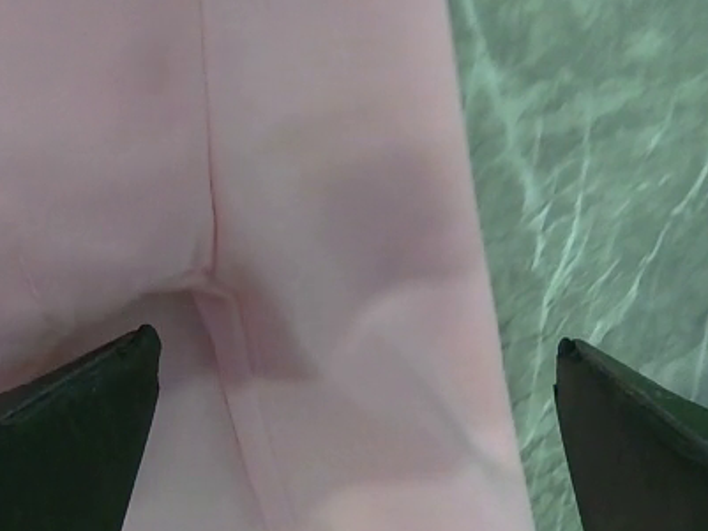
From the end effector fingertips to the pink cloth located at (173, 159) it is 59 mm.
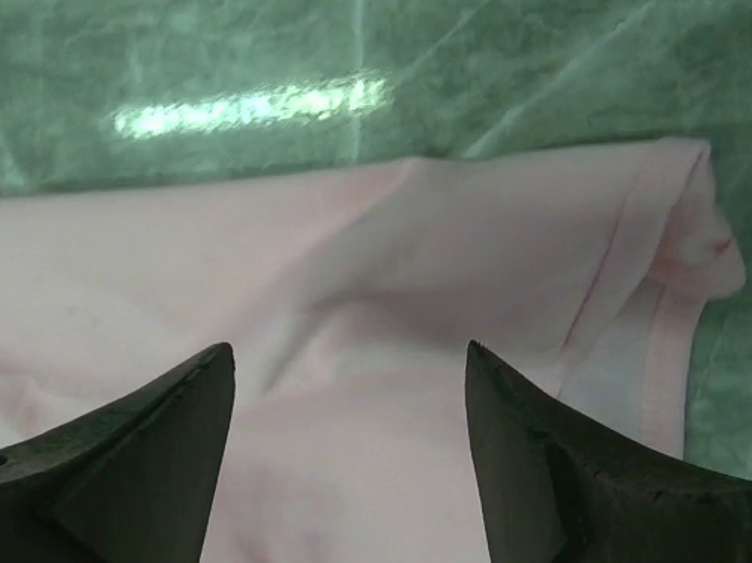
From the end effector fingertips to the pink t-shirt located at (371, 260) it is 51 mm.
